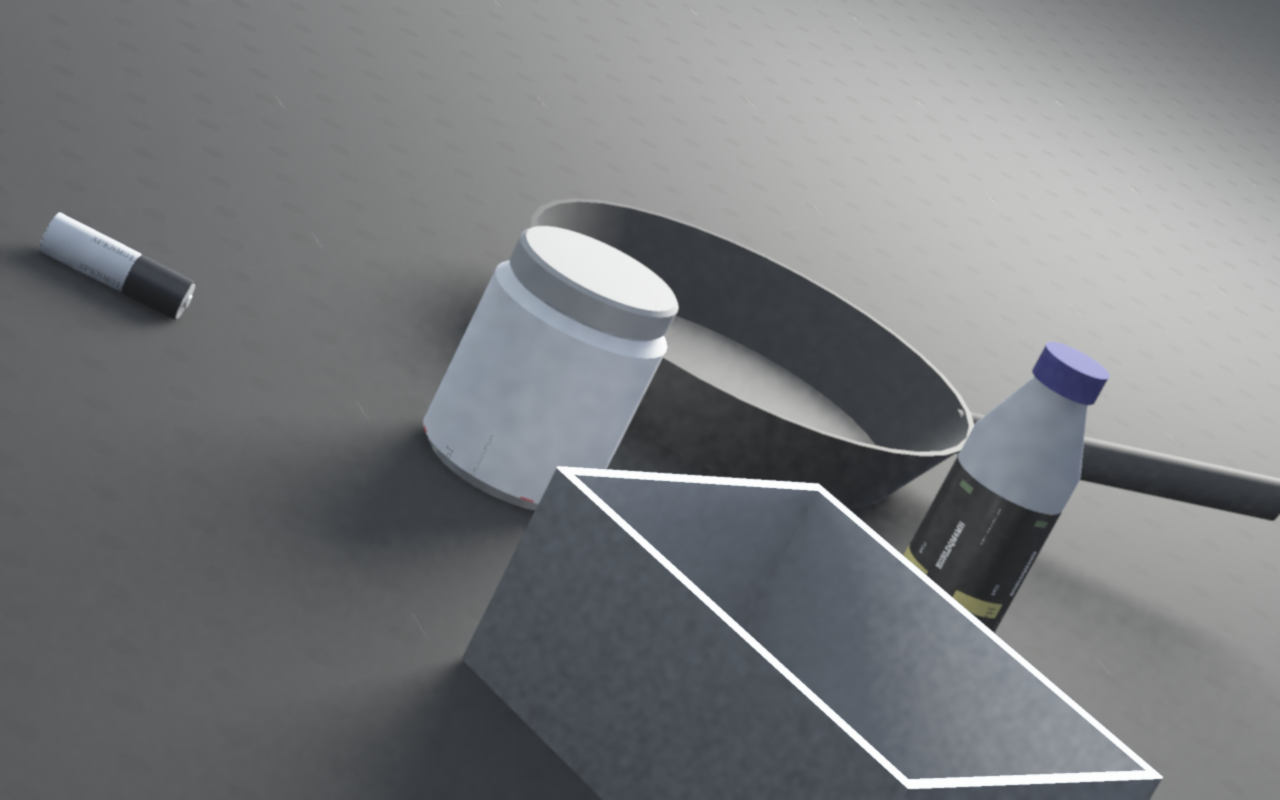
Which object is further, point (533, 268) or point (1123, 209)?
point (1123, 209)

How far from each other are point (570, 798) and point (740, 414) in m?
0.37

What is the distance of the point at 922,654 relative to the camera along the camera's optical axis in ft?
4.20

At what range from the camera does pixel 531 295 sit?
137.6 cm

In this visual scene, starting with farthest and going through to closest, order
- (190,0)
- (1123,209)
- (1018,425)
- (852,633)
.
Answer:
(1123,209) > (190,0) > (1018,425) > (852,633)

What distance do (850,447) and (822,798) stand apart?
0.42 meters

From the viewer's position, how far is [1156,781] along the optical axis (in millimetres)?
1208

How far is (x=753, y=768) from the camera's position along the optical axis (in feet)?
3.75

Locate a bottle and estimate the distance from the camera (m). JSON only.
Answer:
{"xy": [1009, 486], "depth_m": 1.399}

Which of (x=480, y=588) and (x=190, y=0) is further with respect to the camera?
(x=190, y=0)

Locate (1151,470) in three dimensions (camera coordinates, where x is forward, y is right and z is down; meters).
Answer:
(1.658, 0.255, 0.035)

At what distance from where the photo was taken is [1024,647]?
1523mm

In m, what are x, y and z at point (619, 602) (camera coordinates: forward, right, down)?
(1.190, -0.007, 0.072)

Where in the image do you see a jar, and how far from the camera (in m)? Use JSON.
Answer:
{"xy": [550, 365], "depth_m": 1.372}

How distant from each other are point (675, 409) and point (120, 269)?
0.27m

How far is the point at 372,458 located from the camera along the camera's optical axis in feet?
4.51

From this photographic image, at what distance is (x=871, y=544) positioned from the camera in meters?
1.30

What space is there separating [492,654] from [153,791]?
0.677ft

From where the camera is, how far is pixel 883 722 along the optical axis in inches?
50.85
